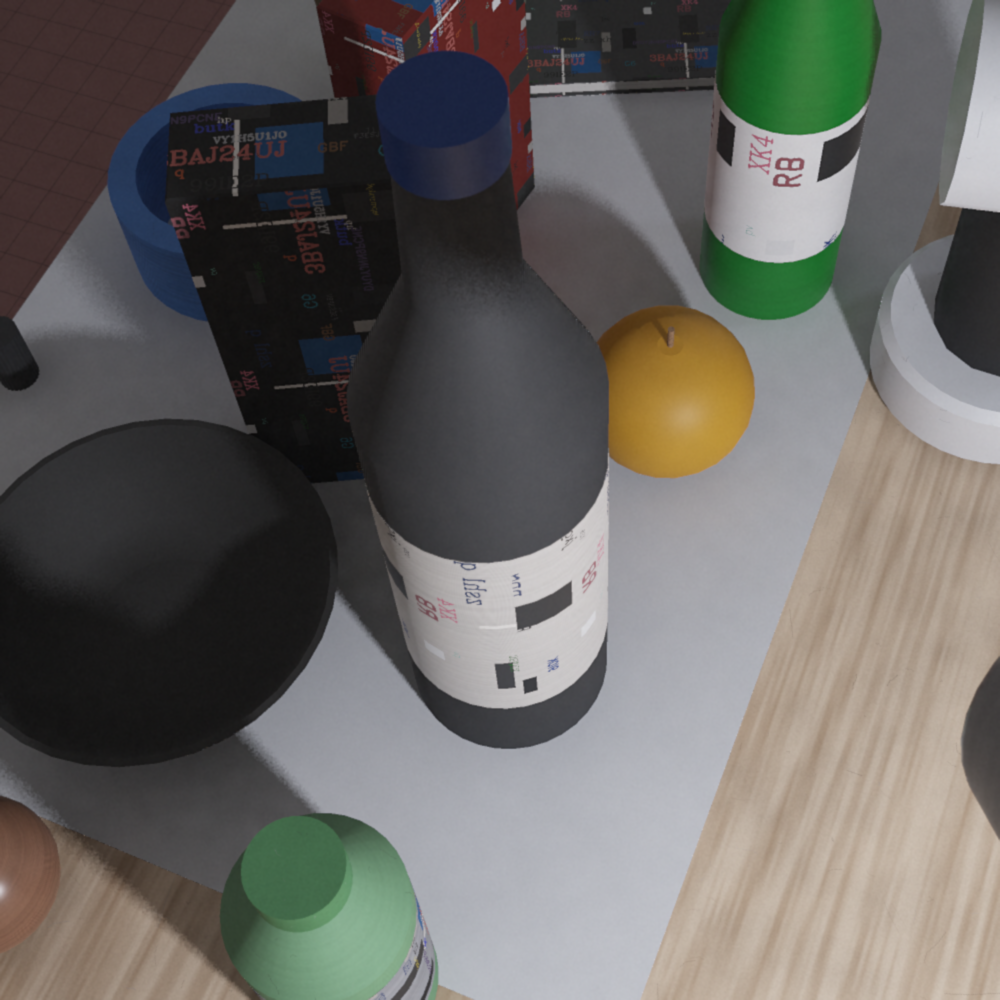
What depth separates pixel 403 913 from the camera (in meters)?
0.466

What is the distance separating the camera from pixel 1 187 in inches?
61.91

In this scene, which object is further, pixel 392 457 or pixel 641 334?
pixel 641 334

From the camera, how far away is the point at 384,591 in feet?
2.053

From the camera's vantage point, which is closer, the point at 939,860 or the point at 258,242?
the point at 258,242

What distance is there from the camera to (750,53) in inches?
22.24

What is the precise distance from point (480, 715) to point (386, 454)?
162 millimetres

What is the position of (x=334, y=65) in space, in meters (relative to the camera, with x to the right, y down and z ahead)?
(-0.063, -0.166, 0.593)

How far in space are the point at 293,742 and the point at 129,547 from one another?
111 mm

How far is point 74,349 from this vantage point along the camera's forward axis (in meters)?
0.697

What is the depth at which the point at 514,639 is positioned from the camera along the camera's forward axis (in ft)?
1.660

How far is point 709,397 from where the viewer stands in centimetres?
59.6

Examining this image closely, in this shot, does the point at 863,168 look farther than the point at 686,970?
Yes

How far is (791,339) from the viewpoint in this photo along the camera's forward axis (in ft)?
2.222

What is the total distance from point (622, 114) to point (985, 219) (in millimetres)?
237

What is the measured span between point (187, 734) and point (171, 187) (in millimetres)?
206

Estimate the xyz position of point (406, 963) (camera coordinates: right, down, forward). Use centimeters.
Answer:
(-2.9, 14.3, 47.8)
